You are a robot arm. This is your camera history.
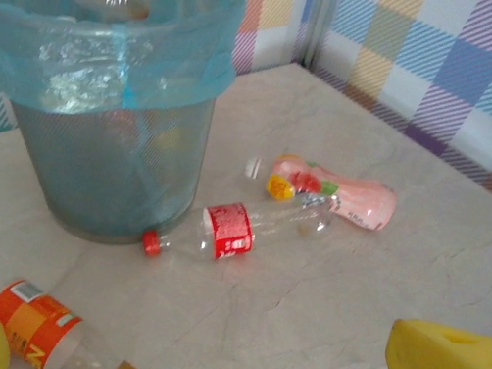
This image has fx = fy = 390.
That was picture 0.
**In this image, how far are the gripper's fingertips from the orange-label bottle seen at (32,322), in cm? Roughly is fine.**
The fingertips are 30 centimeters from the orange-label bottle seen at (32,322).

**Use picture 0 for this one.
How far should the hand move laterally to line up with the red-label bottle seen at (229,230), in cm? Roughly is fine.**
4 centimeters right or so.

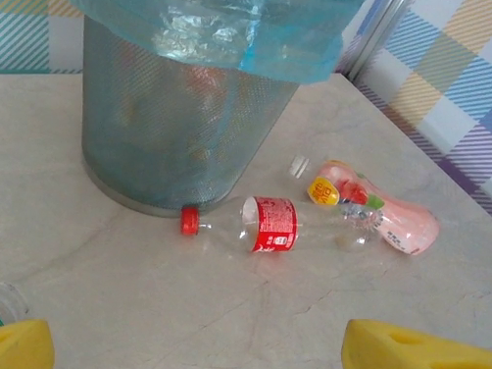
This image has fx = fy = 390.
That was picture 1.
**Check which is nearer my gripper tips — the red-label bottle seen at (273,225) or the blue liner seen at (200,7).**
the blue liner

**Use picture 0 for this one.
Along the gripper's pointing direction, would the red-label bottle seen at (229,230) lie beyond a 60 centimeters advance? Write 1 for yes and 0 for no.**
0

